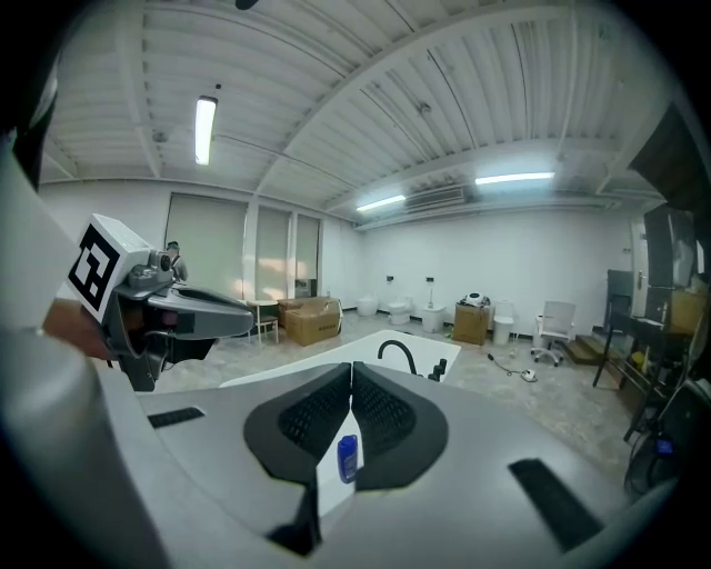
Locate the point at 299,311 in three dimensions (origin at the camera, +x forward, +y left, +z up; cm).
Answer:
(274.6, 96.5, -53.0)

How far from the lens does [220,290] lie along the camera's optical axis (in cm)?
283.7

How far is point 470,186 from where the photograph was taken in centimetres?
263.1

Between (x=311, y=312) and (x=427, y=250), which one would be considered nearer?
(x=311, y=312)

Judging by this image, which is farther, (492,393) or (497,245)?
(497,245)

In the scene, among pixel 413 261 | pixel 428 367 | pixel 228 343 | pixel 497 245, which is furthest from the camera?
pixel 413 261

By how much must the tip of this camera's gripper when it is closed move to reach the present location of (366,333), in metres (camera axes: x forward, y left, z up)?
(3.046, -0.199, -0.979)

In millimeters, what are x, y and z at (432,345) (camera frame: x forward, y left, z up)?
(1283, -641, -540)

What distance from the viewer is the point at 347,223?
4.79 metres

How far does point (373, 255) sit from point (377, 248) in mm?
220

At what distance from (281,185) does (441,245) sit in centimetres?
368.7

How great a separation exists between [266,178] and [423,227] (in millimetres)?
3540

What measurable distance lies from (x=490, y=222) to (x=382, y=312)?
137.13 inches

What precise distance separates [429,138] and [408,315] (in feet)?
11.40

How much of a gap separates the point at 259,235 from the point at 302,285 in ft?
5.18

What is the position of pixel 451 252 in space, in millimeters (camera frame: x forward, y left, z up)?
(3395, -2111, 615)

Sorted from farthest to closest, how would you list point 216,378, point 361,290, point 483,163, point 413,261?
point 361,290 → point 413,261 → point 483,163 → point 216,378

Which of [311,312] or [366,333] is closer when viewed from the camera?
[311,312]

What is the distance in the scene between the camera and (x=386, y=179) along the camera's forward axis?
108.39 inches

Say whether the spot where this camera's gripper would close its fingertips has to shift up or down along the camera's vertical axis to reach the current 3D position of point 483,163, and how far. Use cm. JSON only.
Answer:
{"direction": "up", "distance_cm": 169.2}

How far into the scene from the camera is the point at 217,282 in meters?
2.79

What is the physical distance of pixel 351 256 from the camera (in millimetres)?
4930

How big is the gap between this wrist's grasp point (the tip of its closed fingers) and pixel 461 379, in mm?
2124

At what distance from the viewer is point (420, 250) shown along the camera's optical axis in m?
3.92

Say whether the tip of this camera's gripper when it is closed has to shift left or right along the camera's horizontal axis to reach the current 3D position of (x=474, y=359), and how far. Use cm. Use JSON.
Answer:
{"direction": "right", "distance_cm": 166.3}

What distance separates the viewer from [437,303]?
11.883 ft

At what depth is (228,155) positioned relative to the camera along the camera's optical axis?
6.043ft
